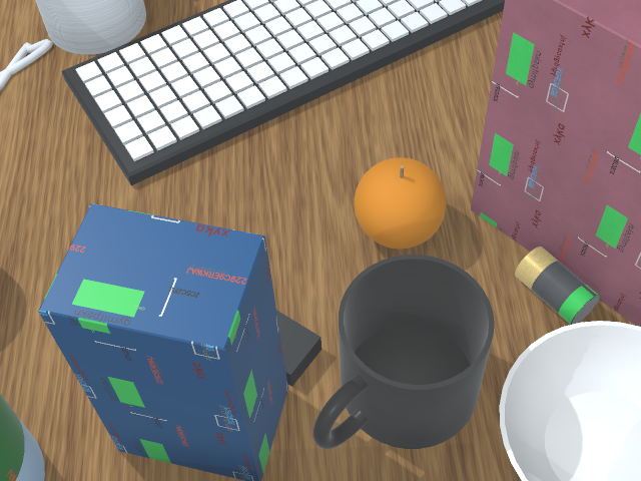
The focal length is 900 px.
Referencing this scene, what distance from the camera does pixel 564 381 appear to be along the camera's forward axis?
1.816 feet

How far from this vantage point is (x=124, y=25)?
743mm

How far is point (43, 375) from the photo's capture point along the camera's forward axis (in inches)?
22.89

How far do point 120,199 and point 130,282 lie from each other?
0.837ft

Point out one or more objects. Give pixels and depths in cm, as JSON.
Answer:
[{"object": "battery", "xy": [556, 286], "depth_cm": 57.7}, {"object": "box", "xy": [173, 338], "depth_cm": 40.0}, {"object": "mug", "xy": [412, 345], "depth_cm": 57.9}]

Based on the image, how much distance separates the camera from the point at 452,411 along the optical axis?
20.13 inches

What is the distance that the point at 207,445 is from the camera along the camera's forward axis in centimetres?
50.1

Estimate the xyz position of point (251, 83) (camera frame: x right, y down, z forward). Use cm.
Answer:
(-5.3, -12.2, 70.0)

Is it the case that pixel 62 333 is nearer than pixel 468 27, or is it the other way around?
pixel 62 333

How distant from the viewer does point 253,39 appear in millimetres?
729

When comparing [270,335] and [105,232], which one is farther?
[270,335]

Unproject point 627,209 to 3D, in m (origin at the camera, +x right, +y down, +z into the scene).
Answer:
(0.177, -0.018, 0.521)

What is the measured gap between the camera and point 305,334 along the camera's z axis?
57.3cm

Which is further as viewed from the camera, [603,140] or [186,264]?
[603,140]

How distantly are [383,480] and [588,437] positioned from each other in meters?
0.13

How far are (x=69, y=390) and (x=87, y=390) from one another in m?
0.10

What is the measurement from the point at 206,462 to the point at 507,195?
25.9cm

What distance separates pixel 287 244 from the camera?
2.077ft
